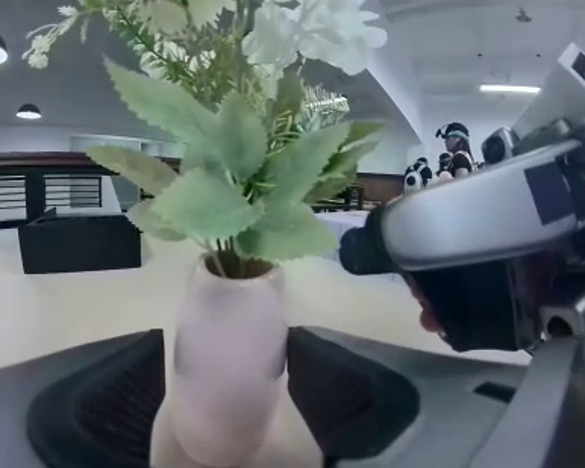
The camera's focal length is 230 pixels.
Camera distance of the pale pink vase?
~3.0in
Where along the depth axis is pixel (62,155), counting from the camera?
~18.3in
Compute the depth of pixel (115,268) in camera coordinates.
~12.0in
